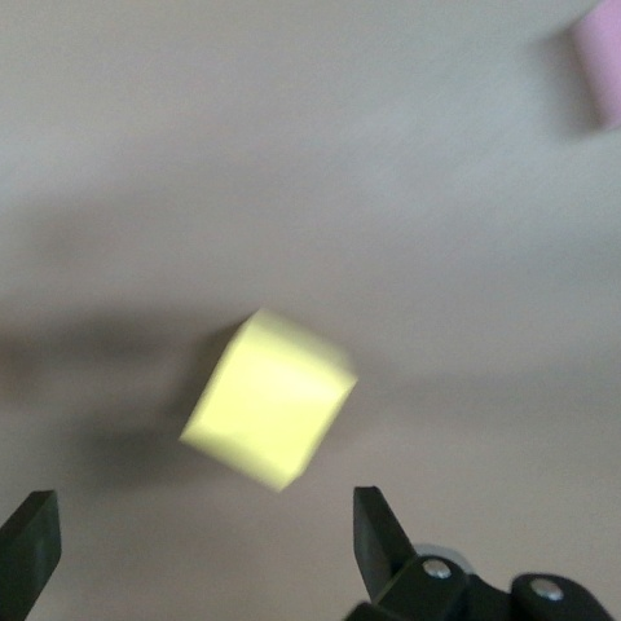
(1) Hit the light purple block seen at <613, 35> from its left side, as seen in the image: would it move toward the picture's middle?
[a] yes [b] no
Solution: b
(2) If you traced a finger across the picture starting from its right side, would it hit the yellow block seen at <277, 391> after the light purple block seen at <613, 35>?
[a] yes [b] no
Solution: a
